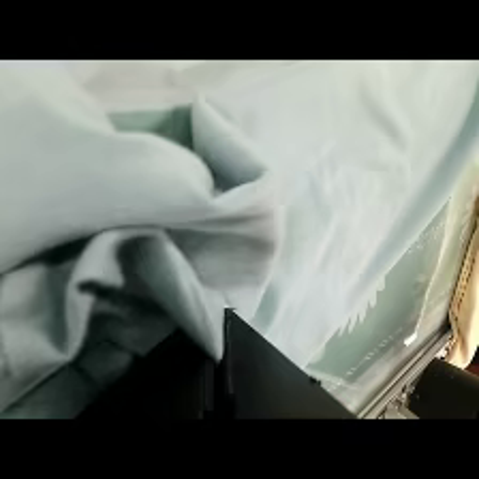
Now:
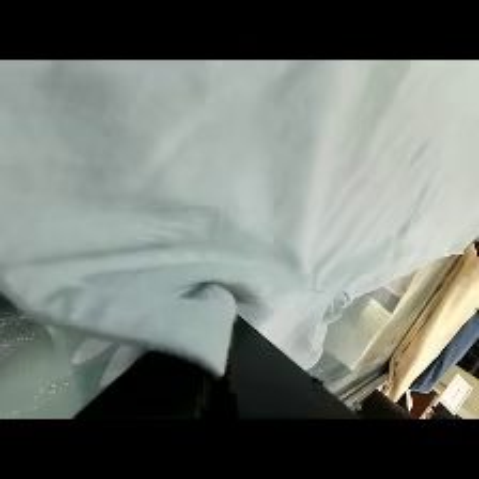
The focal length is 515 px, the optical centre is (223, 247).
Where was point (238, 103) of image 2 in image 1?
out of view
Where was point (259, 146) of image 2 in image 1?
out of view
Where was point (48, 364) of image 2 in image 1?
out of view
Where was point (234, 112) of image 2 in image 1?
out of view
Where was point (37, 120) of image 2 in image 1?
out of view
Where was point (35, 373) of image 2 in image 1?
out of view
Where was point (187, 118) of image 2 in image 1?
out of view
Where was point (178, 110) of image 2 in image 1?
out of view
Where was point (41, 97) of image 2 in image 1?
out of view
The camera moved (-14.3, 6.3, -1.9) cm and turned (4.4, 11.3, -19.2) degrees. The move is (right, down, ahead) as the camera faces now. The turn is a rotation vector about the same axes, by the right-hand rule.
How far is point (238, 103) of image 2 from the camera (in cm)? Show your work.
Match in image 1: out of view, so can't triangulate
Depth ≈ 15.5 cm
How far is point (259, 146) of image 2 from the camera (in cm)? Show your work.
Match in image 1: out of view, so can't triangulate
Depth ≈ 17.6 cm
